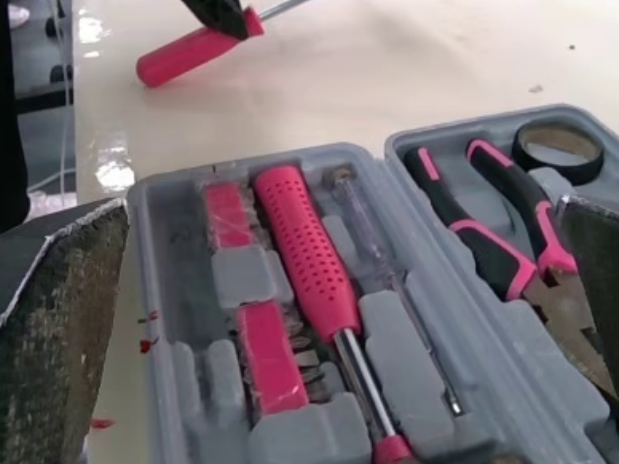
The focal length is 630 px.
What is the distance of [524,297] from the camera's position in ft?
0.799

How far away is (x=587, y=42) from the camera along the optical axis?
17.20 inches

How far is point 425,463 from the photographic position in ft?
0.649

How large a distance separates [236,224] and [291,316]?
0.176ft

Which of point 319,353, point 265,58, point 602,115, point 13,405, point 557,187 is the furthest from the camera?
point 265,58

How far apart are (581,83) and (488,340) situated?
0.788 feet

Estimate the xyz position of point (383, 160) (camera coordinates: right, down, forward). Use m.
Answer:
(0.036, -0.035, 0.304)

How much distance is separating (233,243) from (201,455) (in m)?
0.090

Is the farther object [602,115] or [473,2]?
[473,2]

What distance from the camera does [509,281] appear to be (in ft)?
0.813

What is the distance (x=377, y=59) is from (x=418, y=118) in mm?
74

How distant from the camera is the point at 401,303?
0.240 meters

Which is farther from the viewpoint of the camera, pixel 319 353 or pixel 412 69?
pixel 412 69

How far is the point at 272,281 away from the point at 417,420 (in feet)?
0.245

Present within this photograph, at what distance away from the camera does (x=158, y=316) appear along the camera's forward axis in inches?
9.24

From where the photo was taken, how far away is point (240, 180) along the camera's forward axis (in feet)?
0.972

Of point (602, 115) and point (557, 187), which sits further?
point (602, 115)

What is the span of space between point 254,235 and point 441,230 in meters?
0.079

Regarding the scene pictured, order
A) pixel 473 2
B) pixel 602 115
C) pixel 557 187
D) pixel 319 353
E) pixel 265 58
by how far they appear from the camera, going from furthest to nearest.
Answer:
pixel 473 2
pixel 265 58
pixel 602 115
pixel 557 187
pixel 319 353

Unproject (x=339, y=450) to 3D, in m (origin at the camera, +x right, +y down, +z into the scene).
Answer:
(0.009, 0.068, 0.200)

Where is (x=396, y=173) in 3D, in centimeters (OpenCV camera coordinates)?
(4.1, -2.8, 29.6)

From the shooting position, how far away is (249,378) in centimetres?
21.7

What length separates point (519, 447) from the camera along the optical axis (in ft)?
0.659
